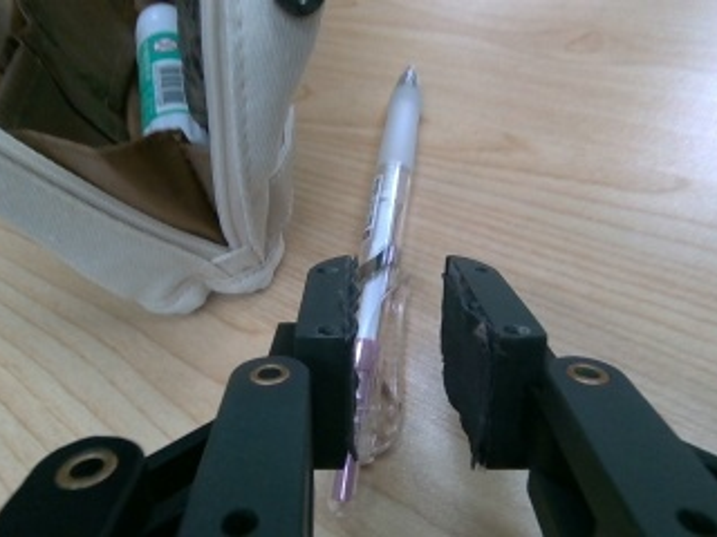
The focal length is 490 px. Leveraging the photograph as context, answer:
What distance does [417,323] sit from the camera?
12.5 cm

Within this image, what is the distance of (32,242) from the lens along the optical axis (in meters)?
0.176

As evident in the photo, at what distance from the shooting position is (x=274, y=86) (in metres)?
0.094

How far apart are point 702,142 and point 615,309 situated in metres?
0.066

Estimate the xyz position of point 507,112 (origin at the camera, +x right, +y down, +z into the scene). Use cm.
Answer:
(5.1, -5.3, 16.6)

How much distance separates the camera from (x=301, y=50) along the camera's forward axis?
92mm

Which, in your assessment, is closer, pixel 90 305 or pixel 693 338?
pixel 693 338

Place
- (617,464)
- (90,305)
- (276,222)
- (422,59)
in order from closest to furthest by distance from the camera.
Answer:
(617,464), (276,222), (90,305), (422,59)

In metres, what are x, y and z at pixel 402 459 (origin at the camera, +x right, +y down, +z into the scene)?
(0.010, 0.043, 0.110)

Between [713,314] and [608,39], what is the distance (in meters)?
0.114

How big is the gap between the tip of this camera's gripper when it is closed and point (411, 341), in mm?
17

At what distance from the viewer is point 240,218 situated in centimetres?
11.5

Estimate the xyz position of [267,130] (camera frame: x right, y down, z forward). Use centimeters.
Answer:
(-1.9, -2.8, 10.0)

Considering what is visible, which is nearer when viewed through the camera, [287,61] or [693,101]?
[287,61]

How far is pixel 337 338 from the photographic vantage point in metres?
0.071

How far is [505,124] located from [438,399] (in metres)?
0.097

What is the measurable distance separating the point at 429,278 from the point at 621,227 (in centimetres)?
5.5

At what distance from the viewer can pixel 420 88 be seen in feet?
0.591

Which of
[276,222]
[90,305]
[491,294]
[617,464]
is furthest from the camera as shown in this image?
[90,305]

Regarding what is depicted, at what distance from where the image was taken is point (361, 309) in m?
0.121

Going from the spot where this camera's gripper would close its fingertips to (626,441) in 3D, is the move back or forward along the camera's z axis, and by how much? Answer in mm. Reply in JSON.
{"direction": "back", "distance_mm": 57}

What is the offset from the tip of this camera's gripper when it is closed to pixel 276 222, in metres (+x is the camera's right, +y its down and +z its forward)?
(-0.031, -0.019, 0.020)

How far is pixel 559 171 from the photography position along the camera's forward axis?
14.7cm

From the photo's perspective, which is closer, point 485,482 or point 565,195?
point 485,482

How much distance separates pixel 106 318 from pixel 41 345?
0.84 inches

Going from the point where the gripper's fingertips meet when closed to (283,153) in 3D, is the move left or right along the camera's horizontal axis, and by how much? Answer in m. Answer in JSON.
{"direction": "left", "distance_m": 0.029}

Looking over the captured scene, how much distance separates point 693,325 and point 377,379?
0.076 metres
